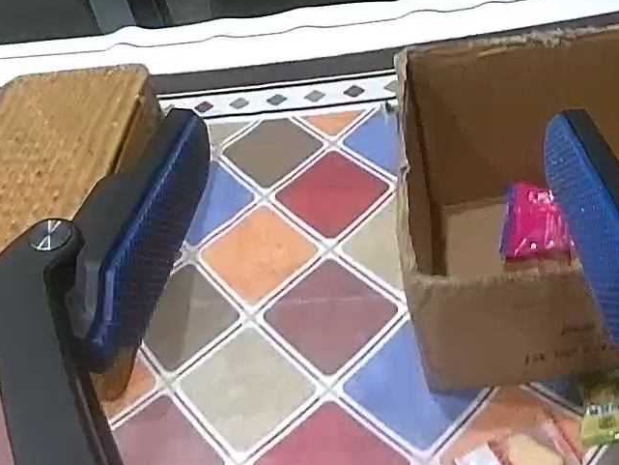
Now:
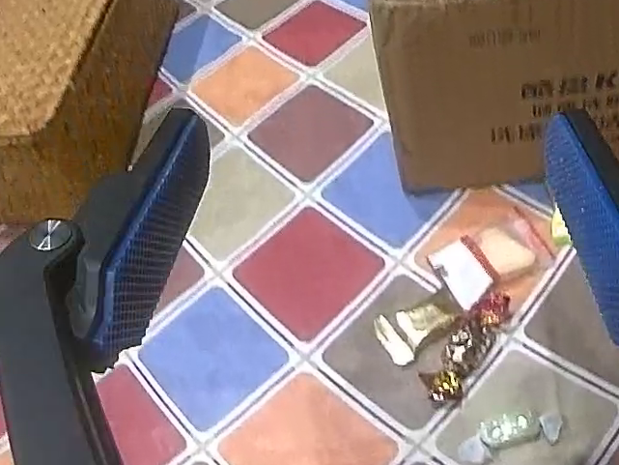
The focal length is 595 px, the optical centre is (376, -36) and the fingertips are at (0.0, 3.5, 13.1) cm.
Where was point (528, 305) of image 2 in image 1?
out of view
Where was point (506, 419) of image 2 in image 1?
out of view
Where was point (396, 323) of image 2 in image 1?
out of view
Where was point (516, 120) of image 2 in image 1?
[552, 347]
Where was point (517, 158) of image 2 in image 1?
[549, 367]
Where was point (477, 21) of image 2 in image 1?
[521, 294]
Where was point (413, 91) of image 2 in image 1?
[447, 334]
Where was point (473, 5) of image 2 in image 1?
[518, 282]
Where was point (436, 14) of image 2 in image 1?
[478, 290]
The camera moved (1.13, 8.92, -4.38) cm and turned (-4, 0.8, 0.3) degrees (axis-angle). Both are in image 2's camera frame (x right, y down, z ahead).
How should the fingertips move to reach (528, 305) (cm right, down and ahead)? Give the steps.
Match in image 1: out of view, so can't triangulate
Estimated depth ≈ 26.6 cm
Right of the camera ≈ 8.0 cm
Down from the camera ≈ 17.8 cm
Offset = (right, down, depth) − fingertips = (8.0, 17.8, 26.6) − (0.0, 3.5, 13.1) = (8.0, 14.3, 13.5) cm
Between the fingers? no
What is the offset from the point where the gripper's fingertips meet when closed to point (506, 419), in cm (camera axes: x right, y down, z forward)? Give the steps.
Match in image 1: out of view, so can't triangulate
Estimated depth ≈ 20.9 cm
Right of the camera ≈ 6.0 cm
Down from the camera ≈ 20.9 cm
Offset = (right, down, depth) − fingertips = (6.0, 20.9, 20.9) − (0.0, 3.5, 13.1) = (6.0, 17.4, 7.8) cm
Between the fingers? no
